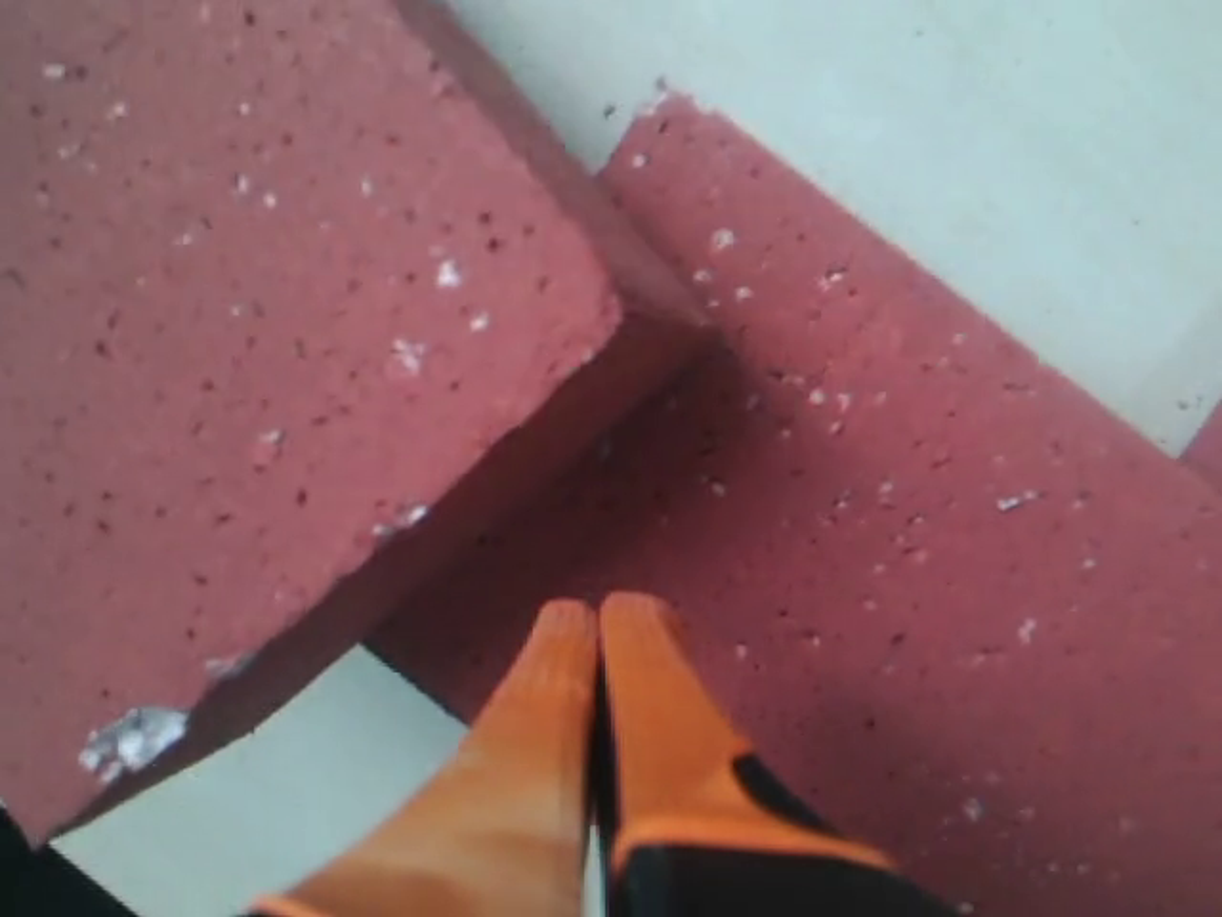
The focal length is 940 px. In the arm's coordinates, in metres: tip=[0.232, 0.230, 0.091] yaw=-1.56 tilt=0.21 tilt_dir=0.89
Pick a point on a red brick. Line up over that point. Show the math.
Red brick: pixel (969, 660)
Where the gripper would land: (648, 531)
Gap right in the picture ≈ 0.057 m
Gap up in the picture ≈ -0.020 m
Picture right, in the arm's axes = (cos(yaw), sin(yaw)) = (cos(-1.56), sin(-1.56)) = (0.011, -1.000)
Picture up, in the arm's axes = (-sin(yaw), cos(yaw)) = (1.000, 0.011)
Move = gap right × picture right + gap up × picture up = 0.057 × (0.011, -1.000) + (-0.020) × (1.000, 0.011) = (-0.019, -0.057) m
New position = tip + move = (0.232, 0.230) + (-0.019, -0.057) = (0.213, 0.173) m
Length of the move = √((-0.019)² + (-0.057)²) = 0.060 m
Lined up before moving (within 0.02 m)? 0.060 ≥ 0.02, so no
